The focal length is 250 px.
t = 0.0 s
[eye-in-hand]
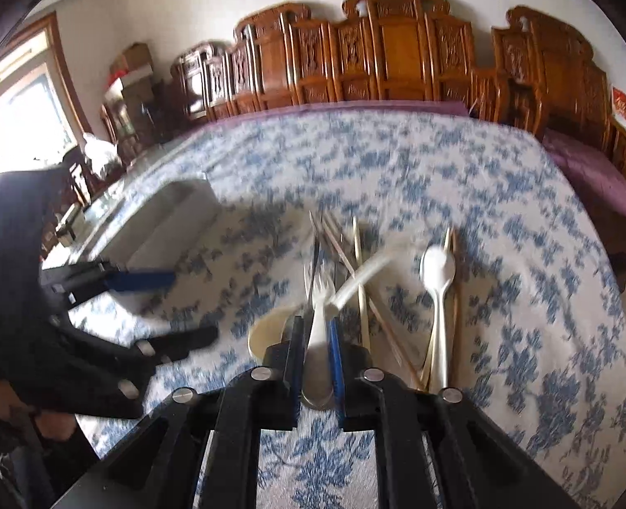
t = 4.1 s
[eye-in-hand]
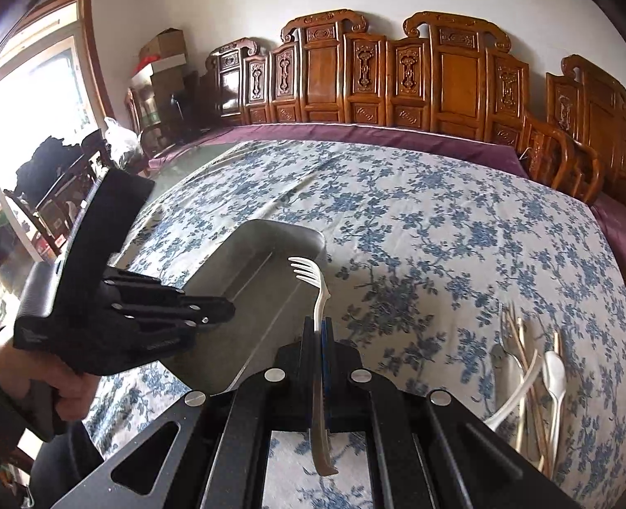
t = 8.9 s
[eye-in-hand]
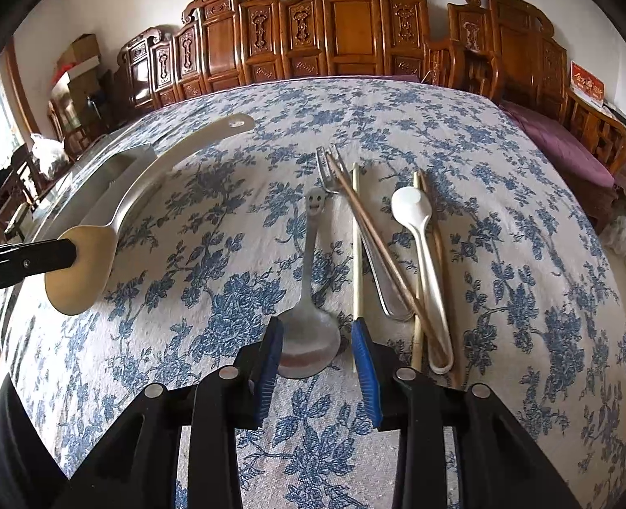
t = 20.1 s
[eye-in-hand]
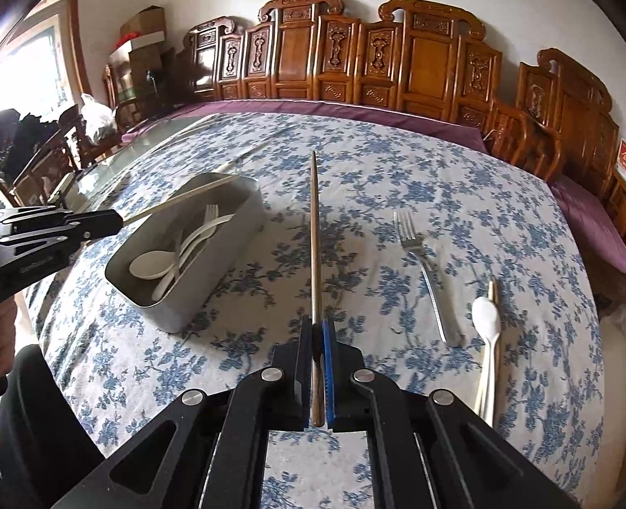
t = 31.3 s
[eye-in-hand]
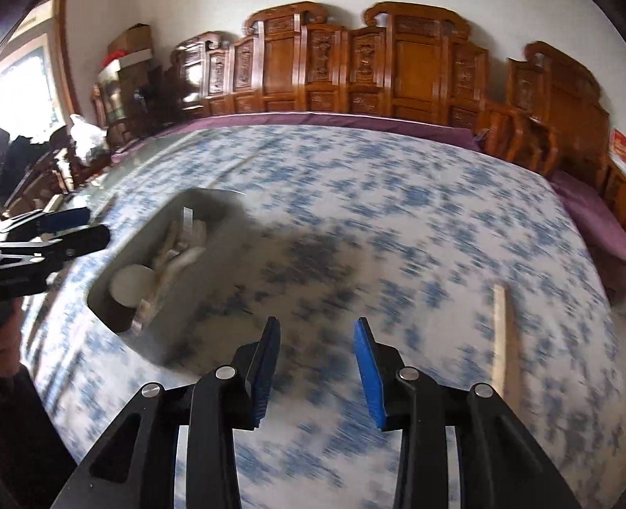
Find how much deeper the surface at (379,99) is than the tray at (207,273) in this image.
about 78.8 cm
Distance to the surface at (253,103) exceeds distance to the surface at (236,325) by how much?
about 104.1 cm
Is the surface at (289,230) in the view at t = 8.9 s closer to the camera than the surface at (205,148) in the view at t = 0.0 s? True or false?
true
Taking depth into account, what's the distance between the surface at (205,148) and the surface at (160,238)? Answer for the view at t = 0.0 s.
about 48.1 cm
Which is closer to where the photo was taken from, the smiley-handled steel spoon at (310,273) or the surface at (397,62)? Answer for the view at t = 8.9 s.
the smiley-handled steel spoon at (310,273)
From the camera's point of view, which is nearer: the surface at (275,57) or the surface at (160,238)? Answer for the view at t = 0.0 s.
the surface at (160,238)
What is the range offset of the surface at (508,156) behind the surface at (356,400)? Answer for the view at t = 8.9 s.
about 13.1 cm
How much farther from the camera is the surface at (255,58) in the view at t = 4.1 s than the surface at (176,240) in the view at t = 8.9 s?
102.1 cm
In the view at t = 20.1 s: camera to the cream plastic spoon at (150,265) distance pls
about 26.1 cm
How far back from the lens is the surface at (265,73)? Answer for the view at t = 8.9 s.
about 104.6 cm
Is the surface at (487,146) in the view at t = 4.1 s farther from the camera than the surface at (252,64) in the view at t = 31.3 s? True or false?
false
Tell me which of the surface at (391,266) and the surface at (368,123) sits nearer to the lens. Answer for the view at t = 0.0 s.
the surface at (391,266)
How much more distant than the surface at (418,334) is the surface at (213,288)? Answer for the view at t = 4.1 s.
about 5.8 cm
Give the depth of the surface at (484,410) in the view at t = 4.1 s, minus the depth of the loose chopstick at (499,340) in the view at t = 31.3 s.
-2.4 cm
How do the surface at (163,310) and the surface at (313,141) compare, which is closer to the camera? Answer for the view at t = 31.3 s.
the surface at (163,310)
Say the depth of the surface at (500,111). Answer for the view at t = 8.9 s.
about 36.5 cm
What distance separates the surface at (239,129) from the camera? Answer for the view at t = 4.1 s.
about 142.0 cm
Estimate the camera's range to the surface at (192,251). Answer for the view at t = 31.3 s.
about 26.4 cm
